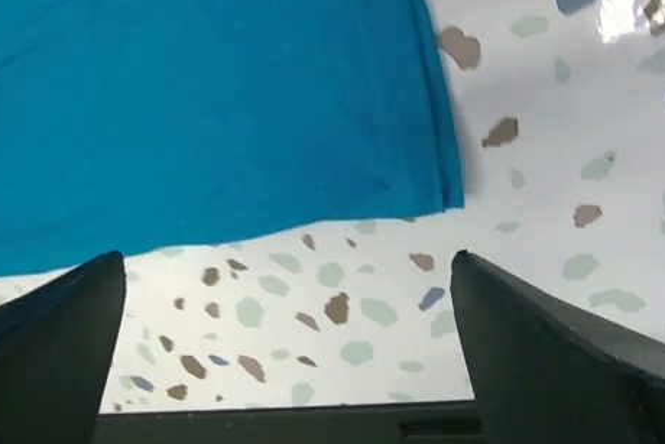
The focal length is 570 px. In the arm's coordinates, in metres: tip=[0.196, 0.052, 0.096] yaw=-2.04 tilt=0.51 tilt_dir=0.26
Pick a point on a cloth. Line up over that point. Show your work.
Cloth: pixel (130, 45)
Going straight down, the gripper lands at: (370, 132)
Error right in the image ≈ -0.107 m
Error up in the image ≈ 0.025 m
Image right, in the arm's axes = (cos(yaw), sin(yaw)) = (cos(-2.04), sin(-2.04)) = (-0.452, -0.892)
Image up, in the arm's axes = (-sin(yaw), cos(yaw)) = (0.892, -0.452)
Move = error right × image right + error up × image up = -0.107 × (-0.452, -0.892) + 0.025 × (0.892, -0.452) = (0.071, 0.084) m
Target = tip + move = (0.196, 0.052) + (0.071, 0.084) = (0.267, 0.136) m
Length of the move = √(0.071² + 0.084²) = 0.110 m
Lined up already (within 0.02 m)? 0.110 ≥ 0.02, so no
